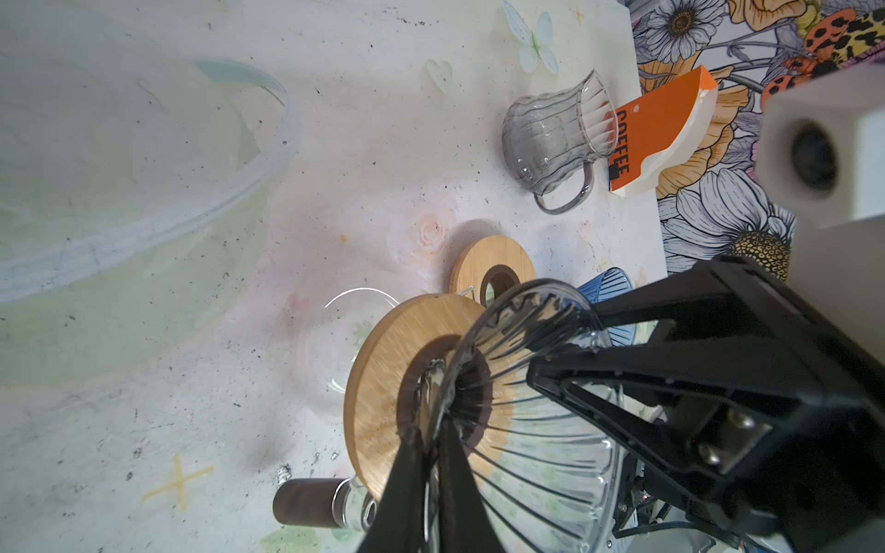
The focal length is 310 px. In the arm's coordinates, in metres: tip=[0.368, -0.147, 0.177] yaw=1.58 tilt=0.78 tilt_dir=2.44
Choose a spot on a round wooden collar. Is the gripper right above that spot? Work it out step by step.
Round wooden collar: pixel (493, 261)
Going straight down, the gripper lands at: (366, 401)
Offset right in the picture ≈ 0.173 m
Offset up in the picture ≈ 0.075 m
Picture right, in the arm's axes = (cos(yaw), sin(yaw)) = (cos(1.58), sin(1.58)) = (-0.009, 1.000)
Picture up, in the arm's axes = (-sin(yaw), cos(yaw)) = (-1.000, -0.009)
Move = offset right × picture right + offset up × picture up = 0.173 × (-0.009, 1.000) + 0.075 × (-1.000, -0.009) = (-0.077, 0.172) m
Goal = tip + move = (0.368, -0.147) + (-0.077, 0.172) = (0.291, 0.025) m
Length of the move = √((-0.077)² + 0.172²) = 0.188 m
Lined up (within 0.02 m)? 0.188 ≥ 0.02, so no
